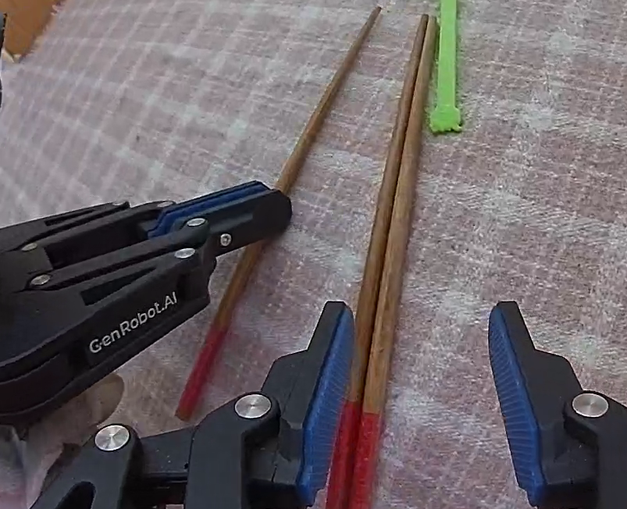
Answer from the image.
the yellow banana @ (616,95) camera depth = can't see any yellow banana
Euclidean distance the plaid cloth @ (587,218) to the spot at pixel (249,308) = 142 mm
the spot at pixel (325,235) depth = 200 mm
